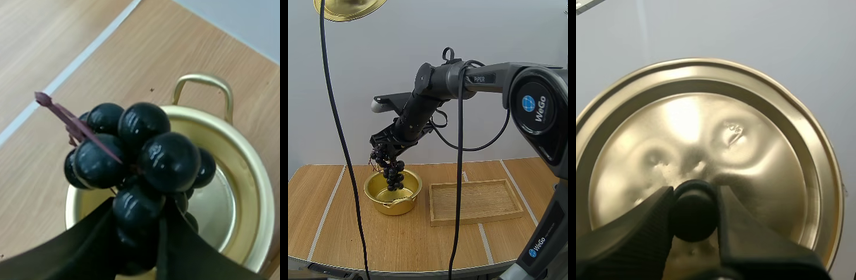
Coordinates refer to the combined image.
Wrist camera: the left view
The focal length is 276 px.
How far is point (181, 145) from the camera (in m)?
0.103
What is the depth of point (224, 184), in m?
0.276
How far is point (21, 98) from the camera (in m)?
0.347
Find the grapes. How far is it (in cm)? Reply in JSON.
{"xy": [154, 160], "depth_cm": 10.0}
